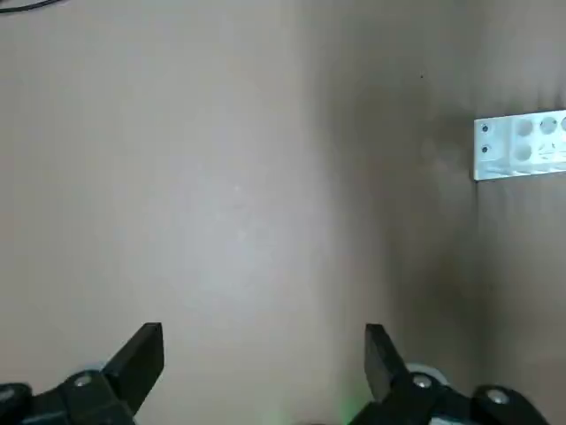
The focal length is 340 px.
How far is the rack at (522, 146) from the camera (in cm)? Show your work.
True size ≈ 9.8 cm
Edge pixels: (515, 115), (522, 175)
Size in the image = √((522 - 515)² + (175 - 115)²) = 60 px
Distance = focal length × true size / size in the image = 340 × 9.8 / 60 = 55.5 cm
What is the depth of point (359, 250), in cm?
60.5
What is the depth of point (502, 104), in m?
0.548
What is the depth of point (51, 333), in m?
0.641
